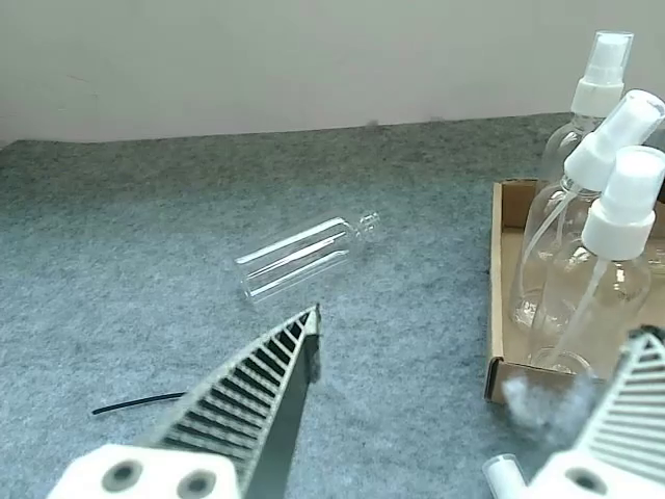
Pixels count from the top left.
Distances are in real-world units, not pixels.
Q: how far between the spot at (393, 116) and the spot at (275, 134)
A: about 12.5 cm
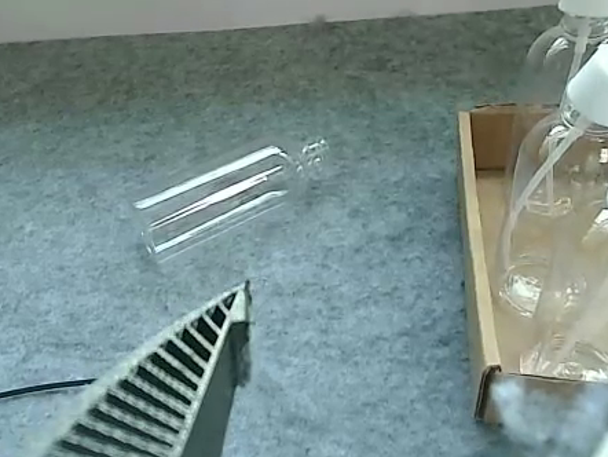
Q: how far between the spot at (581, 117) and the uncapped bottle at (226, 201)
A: about 19.1 cm
